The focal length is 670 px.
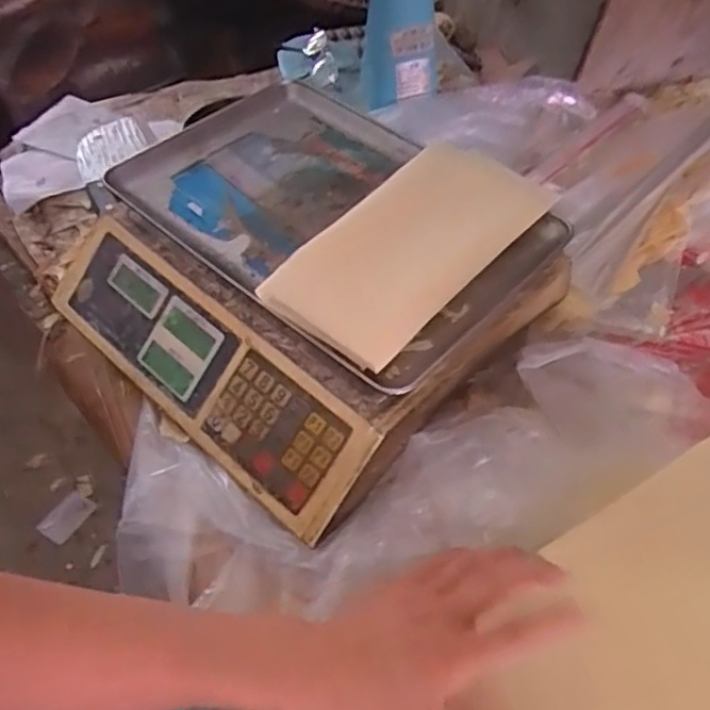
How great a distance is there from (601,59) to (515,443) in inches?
20.67

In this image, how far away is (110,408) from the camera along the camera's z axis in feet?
1.89

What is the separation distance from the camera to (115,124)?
2.763ft

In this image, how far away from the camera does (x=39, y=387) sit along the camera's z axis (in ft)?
3.54

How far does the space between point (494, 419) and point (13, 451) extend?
87.8cm

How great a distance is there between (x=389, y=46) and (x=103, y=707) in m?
0.66

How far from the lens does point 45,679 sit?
0.33m

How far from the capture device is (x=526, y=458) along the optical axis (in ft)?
1.56

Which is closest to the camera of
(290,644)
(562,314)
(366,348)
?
(290,644)

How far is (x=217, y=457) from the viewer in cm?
50.5

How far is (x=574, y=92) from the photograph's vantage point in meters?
0.78

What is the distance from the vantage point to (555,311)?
2.036 feet

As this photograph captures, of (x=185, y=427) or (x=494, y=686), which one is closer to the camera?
(x=494, y=686)

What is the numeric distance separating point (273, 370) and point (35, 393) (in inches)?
29.12

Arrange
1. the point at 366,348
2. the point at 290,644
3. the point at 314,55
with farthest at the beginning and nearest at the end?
the point at 314,55 > the point at 366,348 > the point at 290,644

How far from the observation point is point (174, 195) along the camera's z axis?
22.64 inches

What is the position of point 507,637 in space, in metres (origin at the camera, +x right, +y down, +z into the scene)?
(0.080, 0.148, 0.352)

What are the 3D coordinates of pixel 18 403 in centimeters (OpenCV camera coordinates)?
(-54.3, 7.9, 108.5)

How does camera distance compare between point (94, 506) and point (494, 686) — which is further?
point (94, 506)

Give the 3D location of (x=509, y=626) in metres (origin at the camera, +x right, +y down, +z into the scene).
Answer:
(0.082, 0.143, 0.355)

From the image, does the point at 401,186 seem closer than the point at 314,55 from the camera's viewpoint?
Yes

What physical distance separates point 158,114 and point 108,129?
7.2 centimetres

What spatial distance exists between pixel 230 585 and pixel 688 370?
1.374ft
